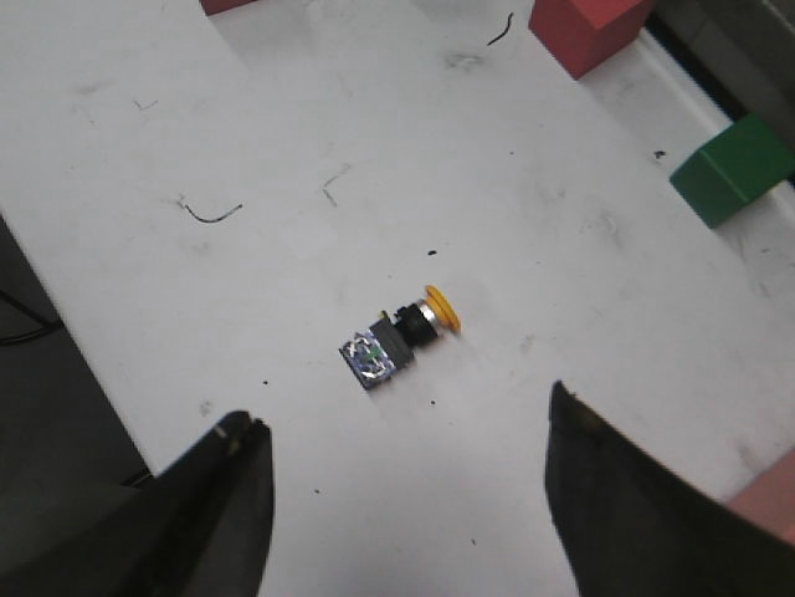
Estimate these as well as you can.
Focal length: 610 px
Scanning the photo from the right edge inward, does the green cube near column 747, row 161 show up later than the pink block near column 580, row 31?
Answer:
no
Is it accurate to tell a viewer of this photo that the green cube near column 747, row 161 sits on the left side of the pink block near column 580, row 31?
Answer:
no
